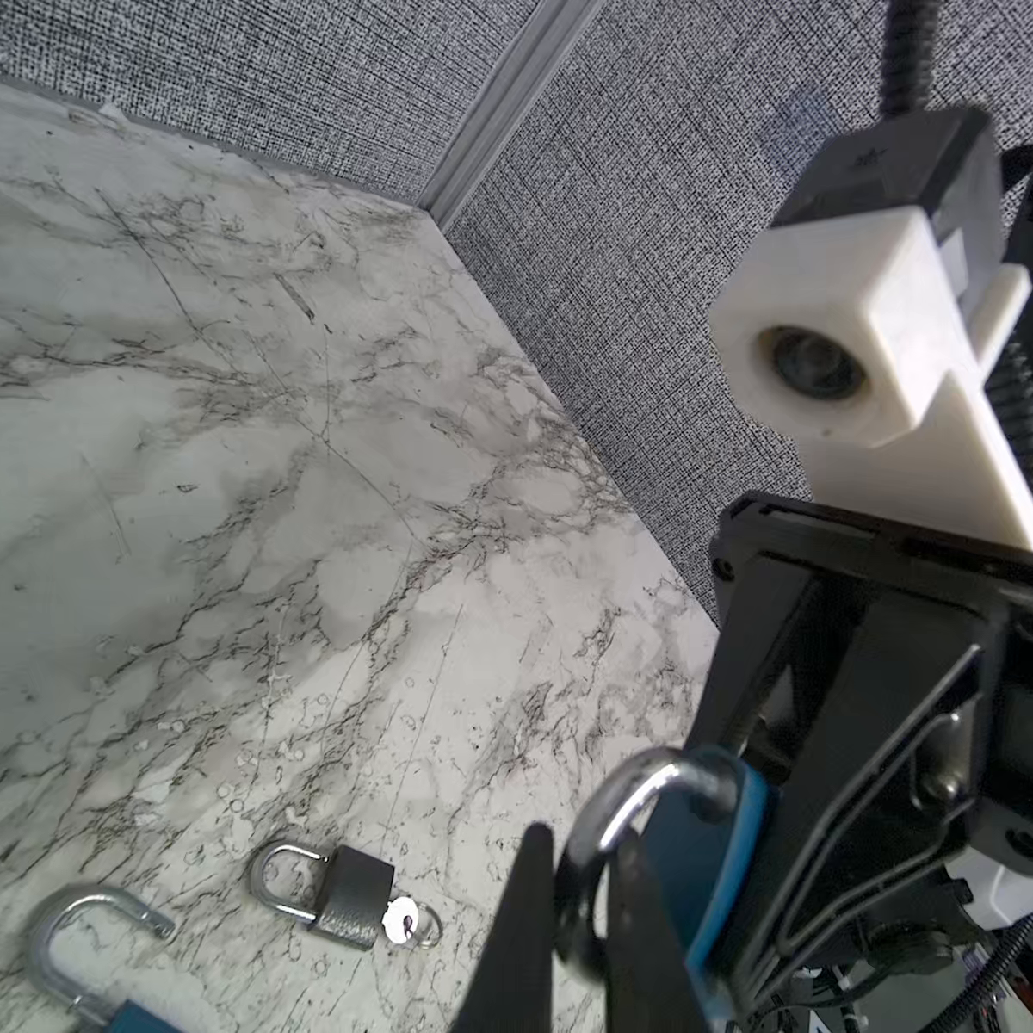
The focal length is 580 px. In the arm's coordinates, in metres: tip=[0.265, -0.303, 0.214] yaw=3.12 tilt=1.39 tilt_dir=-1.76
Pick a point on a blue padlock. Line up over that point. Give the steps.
Blue padlock: at (54, 901)
Spot straight below the gripper: (571, 864)
Gap right in the image ≈ -0.047 m
Gap up in the image ≈ 0.035 m (measured parallel to the ground, though from here the point appears below the landing spot)
Image right, in the arm's axes = (cos(yaw), sin(yaw)) = (cos(3.12), sin(3.12)) = (-1.000, 0.022)
Image up, in the arm's axes = (-sin(yaw), cos(yaw)) = (-0.022, -1.000)
Move = gap right · image right + gap up · image up = -0.047 · (-1.000, 0.022) + 0.035 · (-0.022, -1.000) = (0.046, -0.036) m
Target = tip + move = (0.265, -0.303) + (0.046, -0.036) = (0.311, -0.339) m
Distance to move = √(0.046² + (-0.036)²) = 0.058 m
Lined up to begin with (within 0.02 m)? 0.058 ≥ 0.02, so no
